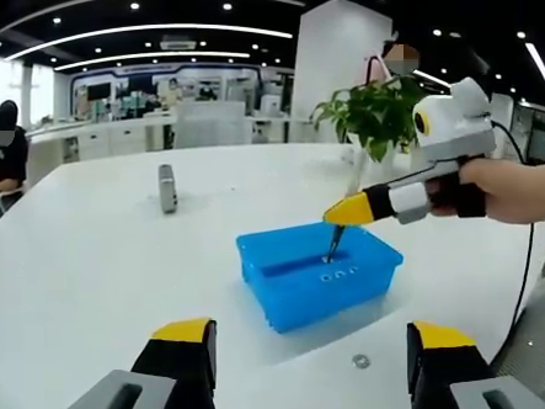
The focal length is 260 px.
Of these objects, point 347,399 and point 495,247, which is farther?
point 495,247

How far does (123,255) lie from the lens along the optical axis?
0.340 meters

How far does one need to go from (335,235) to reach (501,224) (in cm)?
54.0

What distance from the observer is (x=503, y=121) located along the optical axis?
355.2 centimetres

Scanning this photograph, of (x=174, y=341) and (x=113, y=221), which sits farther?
(x=113, y=221)

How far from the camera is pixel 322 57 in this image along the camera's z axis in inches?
110.53

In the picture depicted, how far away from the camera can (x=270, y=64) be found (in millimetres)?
4671

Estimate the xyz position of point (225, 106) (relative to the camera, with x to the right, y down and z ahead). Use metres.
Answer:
(-0.330, -0.647, 1.643)

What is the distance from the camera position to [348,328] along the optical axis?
0.788ft

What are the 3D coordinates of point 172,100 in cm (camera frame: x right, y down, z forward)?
(-202.1, -198.7, 456.0)

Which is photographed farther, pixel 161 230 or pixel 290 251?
pixel 161 230

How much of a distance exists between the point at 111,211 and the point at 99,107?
4891 mm

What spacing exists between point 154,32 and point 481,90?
5581mm

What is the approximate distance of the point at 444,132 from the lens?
18.1 centimetres

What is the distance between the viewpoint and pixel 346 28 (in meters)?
2.517

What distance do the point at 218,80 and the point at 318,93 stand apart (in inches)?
101.92

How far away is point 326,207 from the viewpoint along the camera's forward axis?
534mm
